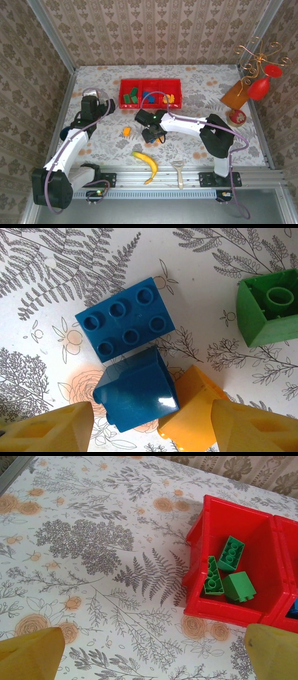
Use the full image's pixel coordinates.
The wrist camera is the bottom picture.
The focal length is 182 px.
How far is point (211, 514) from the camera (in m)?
0.301
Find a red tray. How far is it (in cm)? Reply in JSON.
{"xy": [209, 610], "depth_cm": 24.2}
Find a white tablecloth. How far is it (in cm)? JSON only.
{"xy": [93, 596], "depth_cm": 25.9}
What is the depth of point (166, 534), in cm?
33.5
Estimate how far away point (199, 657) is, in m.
0.248
